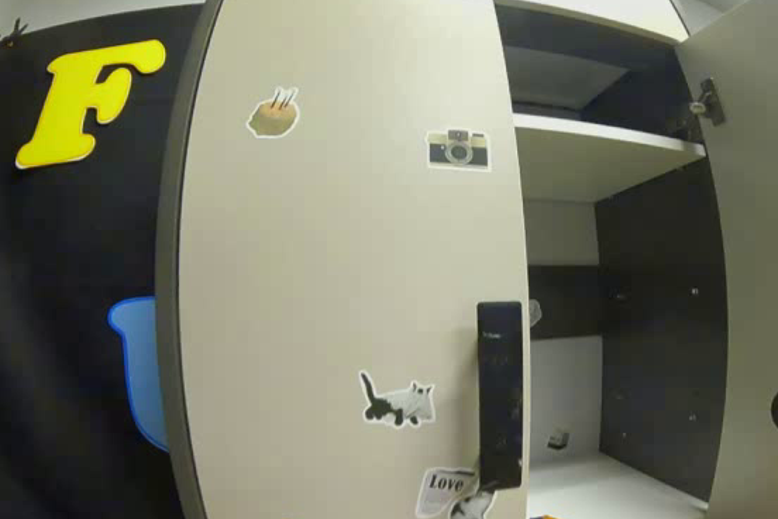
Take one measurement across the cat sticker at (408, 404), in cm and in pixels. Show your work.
True size ≈ 5.0 cm
Edges: (365, 397), (433, 409)
Size in pixels = √((433 − 365)² + (409 − 397)²) = 69 px
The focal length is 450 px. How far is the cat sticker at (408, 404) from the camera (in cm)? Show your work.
Distance from the camera = focal length × true size ÷ size in pixels = 450 × 5.0 ÷ 69 = 32.6 cm
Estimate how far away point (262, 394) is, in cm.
30.2
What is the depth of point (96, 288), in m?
0.619
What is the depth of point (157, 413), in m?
0.644
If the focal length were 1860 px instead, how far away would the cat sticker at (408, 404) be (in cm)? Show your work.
Distance from the camera = focal length × true size ÷ size in pixels = 1860 × 5.0 ÷ 69 = 134.8 cm
